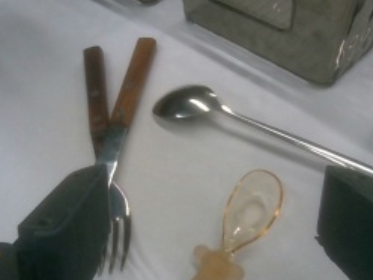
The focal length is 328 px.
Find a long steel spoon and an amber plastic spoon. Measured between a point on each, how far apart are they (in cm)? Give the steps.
Long steel spoon: at (286, 136), depth: about 20.4 cm
Amber plastic spoon: at (243, 214), depth: about 18.3 cm
Offset in the image plane: about 5.5 cm
Depth offset = 20.4 - 18.3 = 2.1 cm
Total distance = sqrt(offset in the image plane^2 + depth offset^2) = sqrt(5.5^2 + 2.1^2) = 5.9 cm
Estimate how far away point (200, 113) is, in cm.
22.3
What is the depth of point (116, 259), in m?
0.177
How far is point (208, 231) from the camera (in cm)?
18.0
